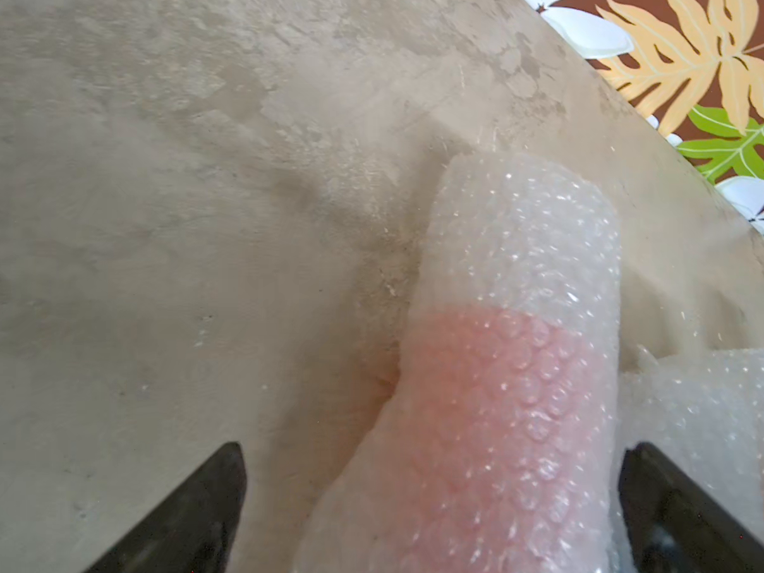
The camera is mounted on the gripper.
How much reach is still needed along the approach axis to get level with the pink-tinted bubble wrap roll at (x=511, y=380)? Around 4.5 cm
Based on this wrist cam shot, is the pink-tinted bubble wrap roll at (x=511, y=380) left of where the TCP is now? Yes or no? No
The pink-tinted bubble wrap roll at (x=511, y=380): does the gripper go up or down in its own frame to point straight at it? Down
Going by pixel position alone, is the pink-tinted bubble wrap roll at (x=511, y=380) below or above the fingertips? Above
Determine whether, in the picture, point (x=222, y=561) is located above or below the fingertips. Below
